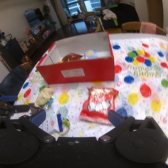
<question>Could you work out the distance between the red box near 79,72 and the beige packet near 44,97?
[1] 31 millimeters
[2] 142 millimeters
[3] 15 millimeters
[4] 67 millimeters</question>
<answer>[2] 142 millimeters</answer>
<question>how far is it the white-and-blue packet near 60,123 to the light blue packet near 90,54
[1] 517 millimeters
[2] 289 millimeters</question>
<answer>[2] 289 millimeters</answer>
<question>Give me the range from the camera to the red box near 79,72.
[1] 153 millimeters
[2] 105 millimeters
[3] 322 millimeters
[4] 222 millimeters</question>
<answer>[3] 322 millimeters</answer>
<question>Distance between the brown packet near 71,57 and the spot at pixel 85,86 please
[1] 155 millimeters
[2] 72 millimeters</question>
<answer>[1] 155 millimeters</answer>
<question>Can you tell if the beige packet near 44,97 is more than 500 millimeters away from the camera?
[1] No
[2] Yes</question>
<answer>[1] No</answer>
